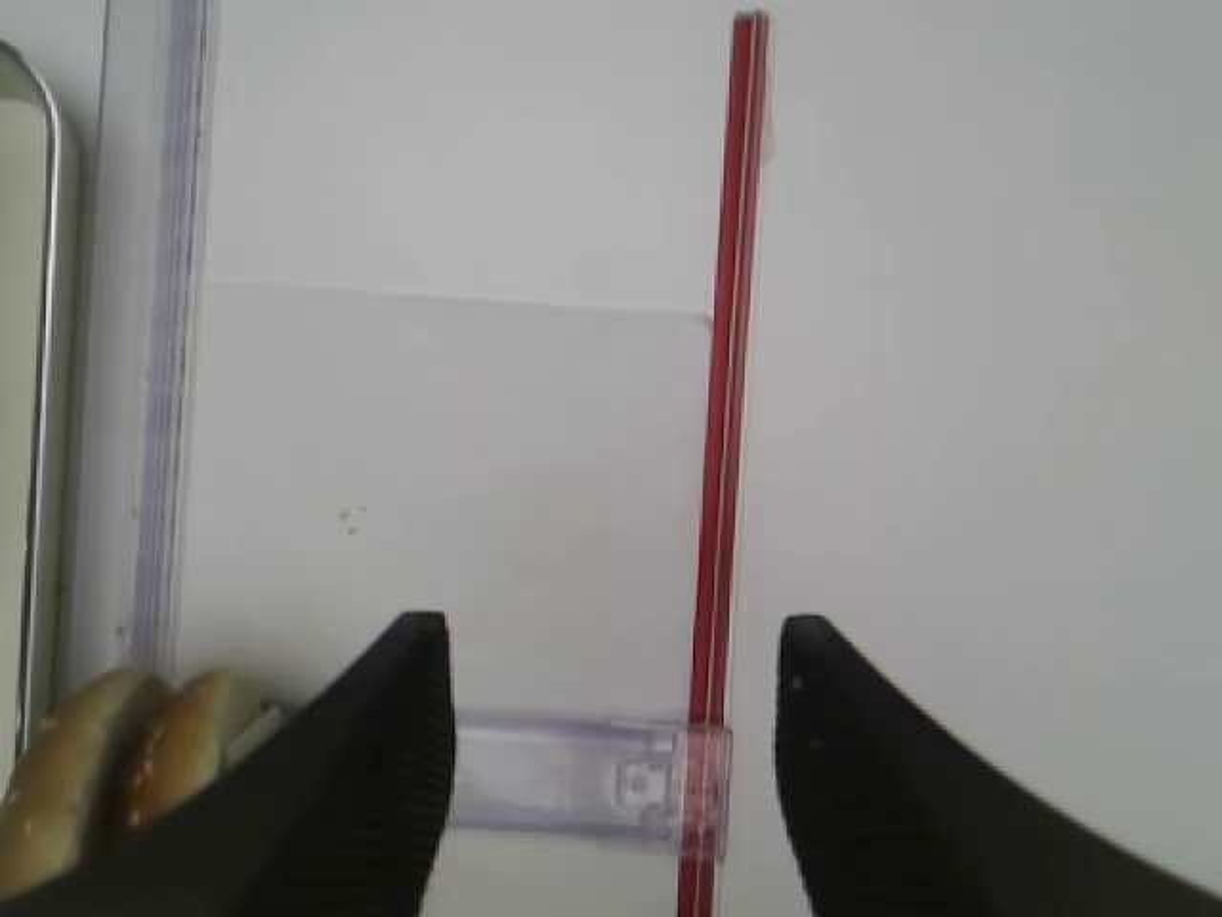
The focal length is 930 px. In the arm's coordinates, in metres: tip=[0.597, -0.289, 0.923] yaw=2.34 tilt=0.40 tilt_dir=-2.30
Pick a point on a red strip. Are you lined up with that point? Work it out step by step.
Red strip: at (749, 52)
Where the gripper would land: (626, 552)
Offset right in the picture ≈ 0.035 m
Offset up in the picture ≈ 0.147 m
Picture right, in the arm's axes = (cos(yaw), sin(yaw)) = (cos(2.34), sin(2.34)) = (-0.696, 0.718)
Picture up, in the arm's axes = (-sin(yaw), cos(yaw)) = (-0.718, -0.696)
Move = offset right × picture right + offset up × picture up = 0.035 × (-0.696, 0.718) + 0.147 × (-0.718, -0.696) = (-0.130, -0.077) m
Target = tip + move = (0.597, -0.289) + (-0.130, -0.077) = (0.467, -0.366) m
Length of the move = √((-0.130)² + (-0.077)²) = 0.151 m
Lined up (within 0.02 m)? 0.151 ≥ 0.02, so no
